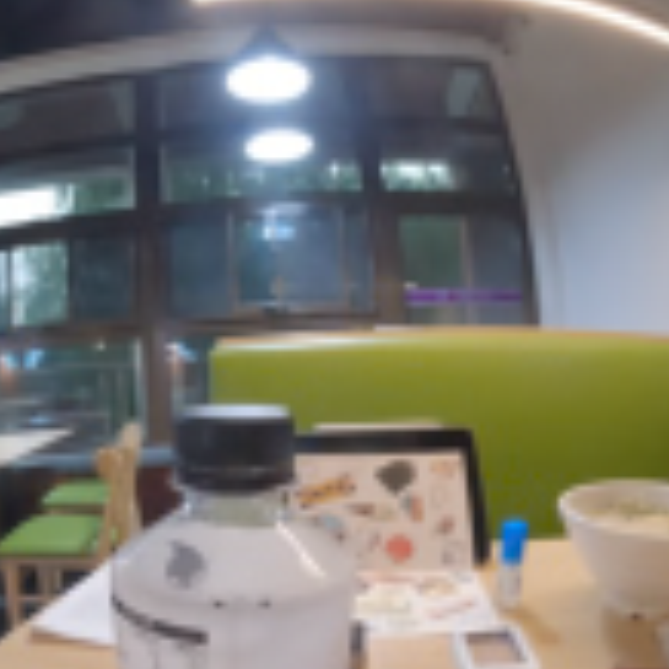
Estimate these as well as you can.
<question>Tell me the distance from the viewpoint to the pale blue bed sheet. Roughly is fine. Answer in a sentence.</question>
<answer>This image doesn't seem to have a pale blue bed sheet in it.</answer>
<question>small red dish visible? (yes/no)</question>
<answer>no</answer>
<question>Give the pixel coordinates of a printed sheet.</question>
<answer>(408, 592)</answer>
<question>distance camera point (236, 285)
Roughly is fine. Tell me briefly.</question>
<answer>Roughly 312 centimetres.</answer>
<question>Is the white bowl set back farther from the camera than point (371, 395)? (yes/no)</question>
<answer>no</answer>
